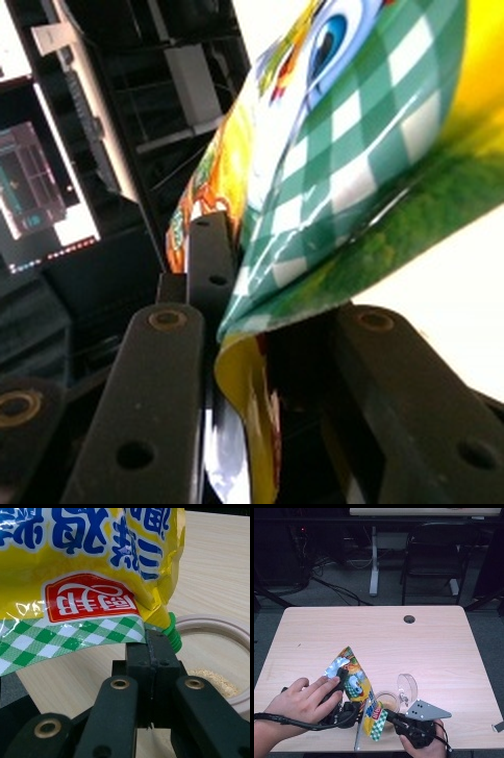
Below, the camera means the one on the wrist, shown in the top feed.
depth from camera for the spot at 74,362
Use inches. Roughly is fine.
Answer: 63 inches
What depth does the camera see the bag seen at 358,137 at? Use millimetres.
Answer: 64 millimetres
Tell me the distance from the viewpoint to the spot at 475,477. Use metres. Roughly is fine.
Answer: 0.05 metres
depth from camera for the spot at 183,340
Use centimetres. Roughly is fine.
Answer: 7 centimetres
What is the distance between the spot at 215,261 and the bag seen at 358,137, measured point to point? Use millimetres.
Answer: 45 millimetres
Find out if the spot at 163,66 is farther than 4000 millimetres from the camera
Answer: No
